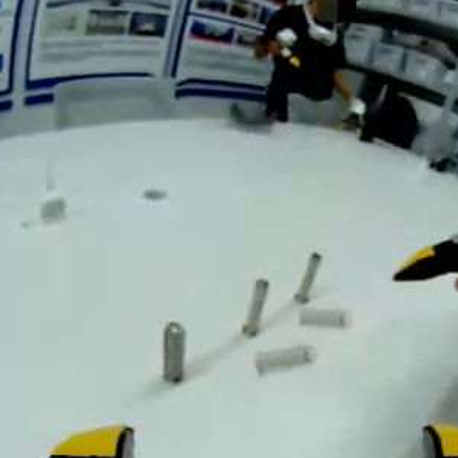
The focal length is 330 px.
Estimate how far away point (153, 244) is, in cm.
37.8
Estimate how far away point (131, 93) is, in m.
0.85
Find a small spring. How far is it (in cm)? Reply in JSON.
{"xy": [270, 361], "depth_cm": 27.5}
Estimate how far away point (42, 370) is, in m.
0.21
